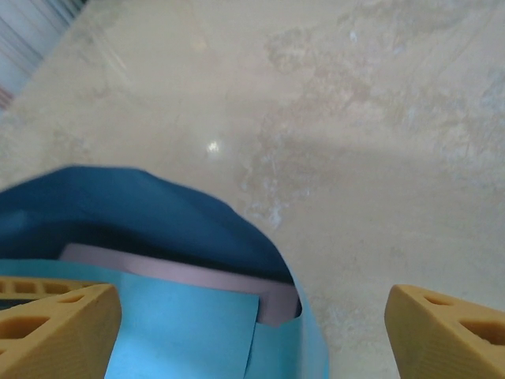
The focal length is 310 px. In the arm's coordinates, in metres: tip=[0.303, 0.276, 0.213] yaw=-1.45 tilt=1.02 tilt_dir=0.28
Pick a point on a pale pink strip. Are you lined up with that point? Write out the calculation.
Pale pink strip: pixel (205, 278)
Going straight down, the gripper lands at: (315, 343)
Offset right in the image ≈ -0.042 m
Offset up in the image ≈ 0.023 m
Image right, in the arm's axes = (cos(yaw), sin(yaw)) = (cos(-1.45), sin(-1.45)) = (0.121, -0.993)
Image up, in the arm's axes = (-sin(yaw), cos(yaw)) = (0.993, 0.121)
Move = offset right * image right + offset up * image up = -0.042 * (0.121, -0.993) + 0.023 * (0.993, 0.121) = (0.018, 0.044) m
New position = tip + move = (0.303, 0.276) + (0.018, 0.044) = (0.321, 0.320) m
Length of the move = sqrt(0.018^2 + 0.044^2) = 0.048 m
Lined up (within 0.02 m)? 0.048 >= 0.02, so no
